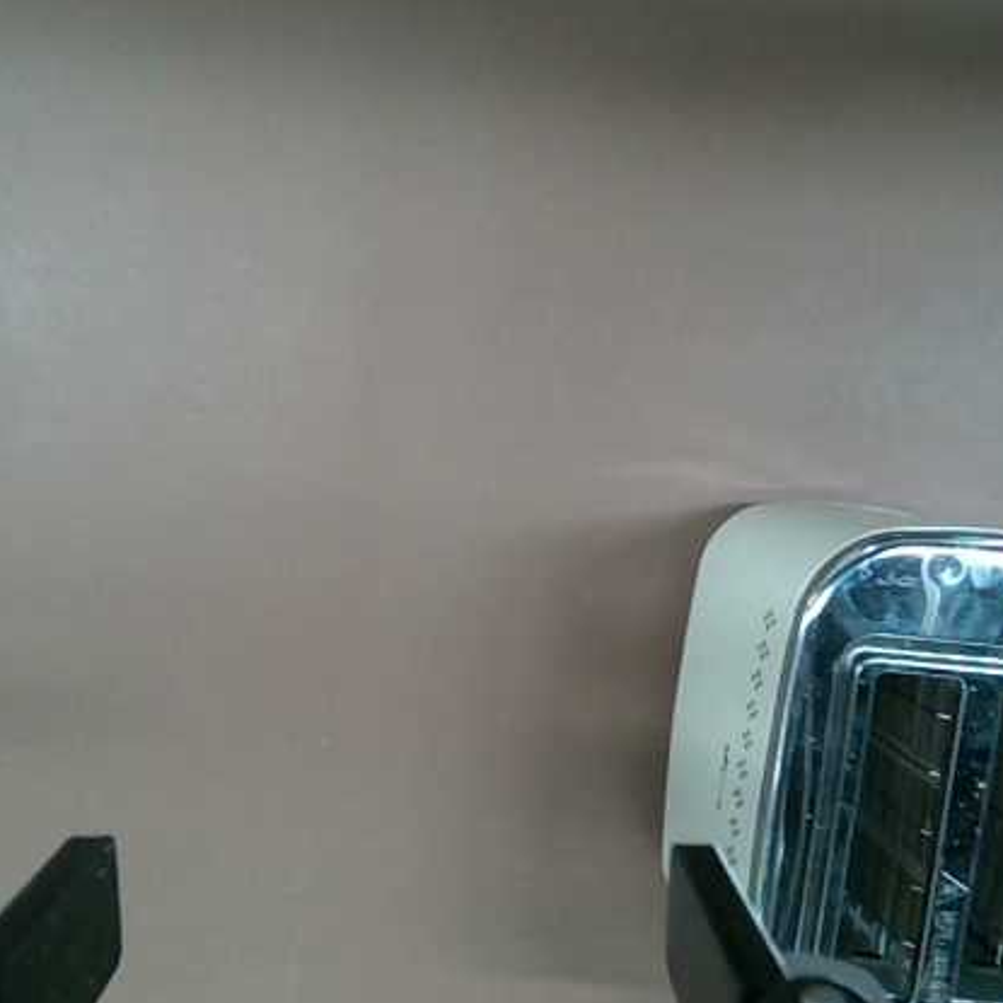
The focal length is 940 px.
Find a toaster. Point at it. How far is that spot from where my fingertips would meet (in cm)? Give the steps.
Where the fingertips would meet: pixel (401, 864), depth: about 16.4 cm
Toaster: pixel (917, 723), depth: about 38.8 cm
Ahead = object depth - fingertip depth = 38.8 - 16.4 = 22.4 cm
Right of the fingertips: about 20.0 cm
Down from the fingertips: about 2.4 cm
Distance = sqrt(ahead^2 + right^2 + down^2) = sqrt(22.4^2 + 20.0^2 + 2.4^2) = 30.1 cm
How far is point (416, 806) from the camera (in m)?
0.554
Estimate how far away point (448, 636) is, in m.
0.544
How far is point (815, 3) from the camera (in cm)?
51.3
